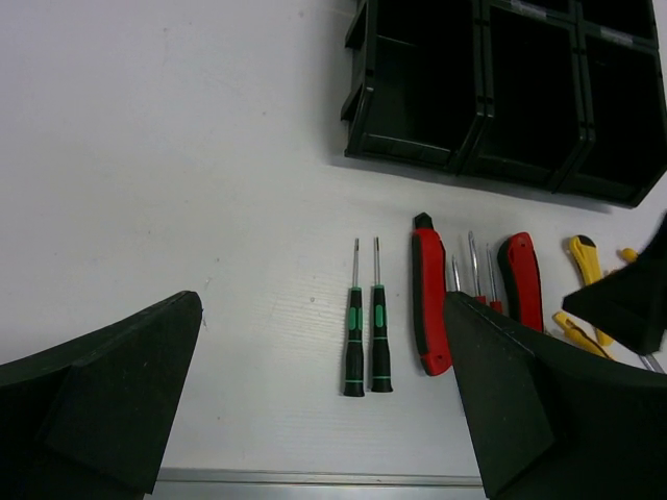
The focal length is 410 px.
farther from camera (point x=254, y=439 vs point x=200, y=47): point x=200, y=47
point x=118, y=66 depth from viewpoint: 365 mm
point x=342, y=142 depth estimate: 413 mm
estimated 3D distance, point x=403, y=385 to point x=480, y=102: 273 mm
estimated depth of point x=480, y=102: 376 mm
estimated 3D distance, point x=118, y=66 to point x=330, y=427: 374 mm
